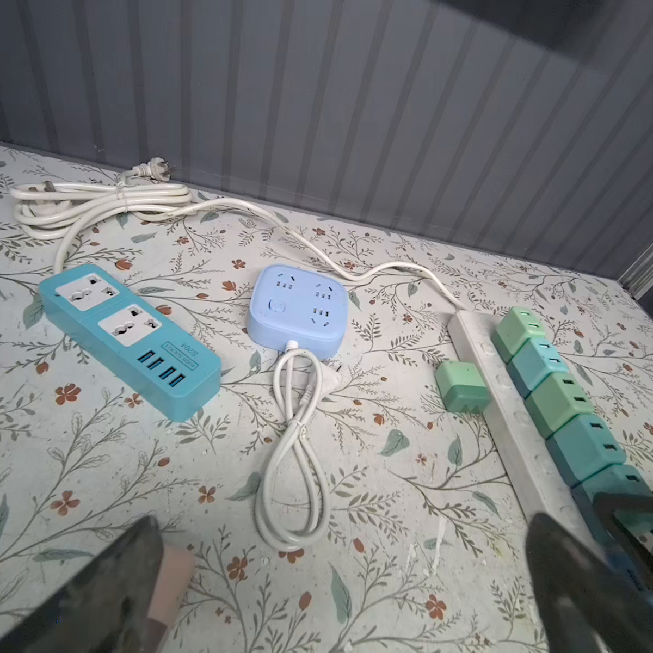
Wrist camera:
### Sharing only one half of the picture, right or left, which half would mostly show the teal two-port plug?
left

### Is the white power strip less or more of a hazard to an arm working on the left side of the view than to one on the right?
less

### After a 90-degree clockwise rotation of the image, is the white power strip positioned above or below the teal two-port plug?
below

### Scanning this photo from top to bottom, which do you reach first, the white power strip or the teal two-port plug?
the teal two-port plug

